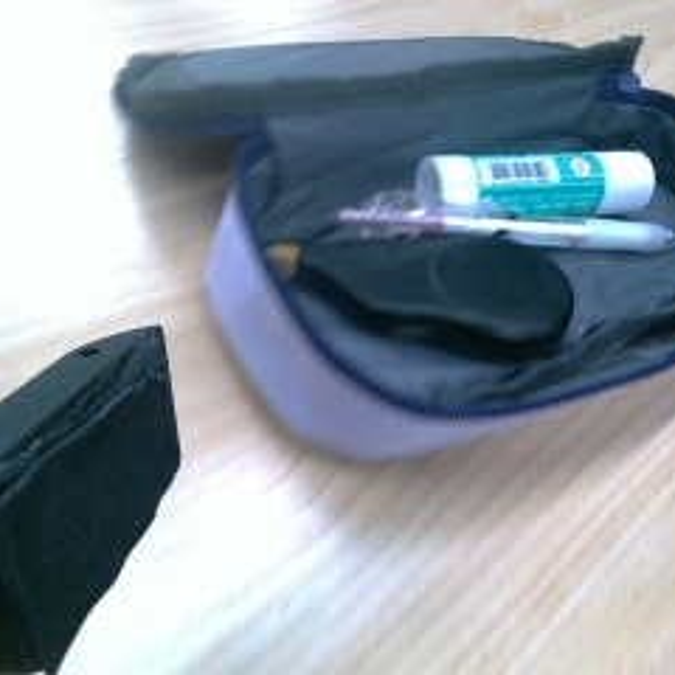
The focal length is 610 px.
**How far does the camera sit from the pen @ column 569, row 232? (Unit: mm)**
Maybe 238 mm.

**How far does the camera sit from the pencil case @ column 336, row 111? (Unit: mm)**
Maybe 212 mm.

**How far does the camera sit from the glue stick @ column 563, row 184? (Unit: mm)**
Maybe 234 mm.

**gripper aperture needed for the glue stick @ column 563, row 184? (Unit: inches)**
It measures about 0.9 in.

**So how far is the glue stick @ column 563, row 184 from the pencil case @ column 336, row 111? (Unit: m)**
It comes to 0.089 m.

